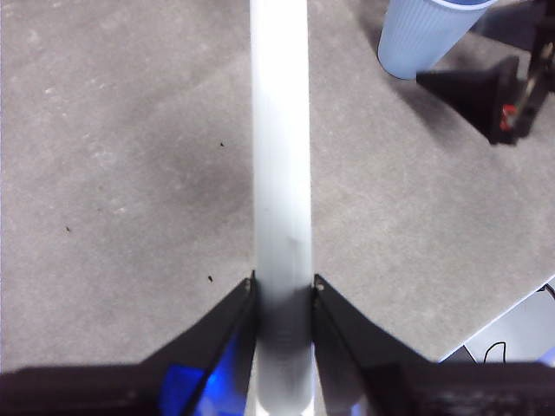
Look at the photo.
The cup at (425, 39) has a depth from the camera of 0.334 m.
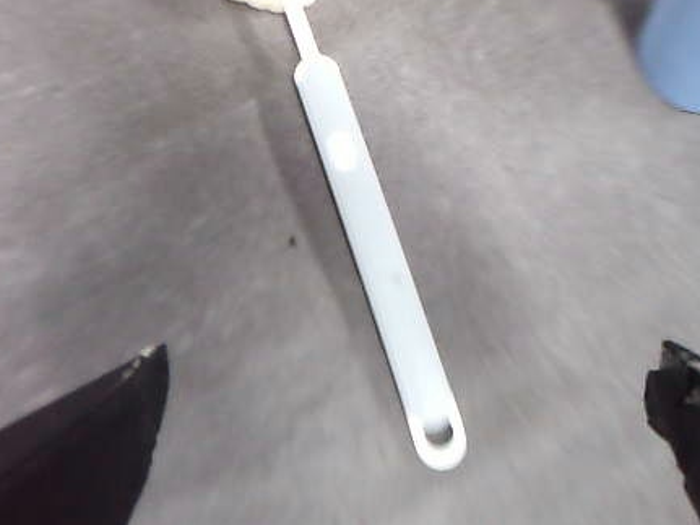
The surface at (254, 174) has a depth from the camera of 0.307 m.
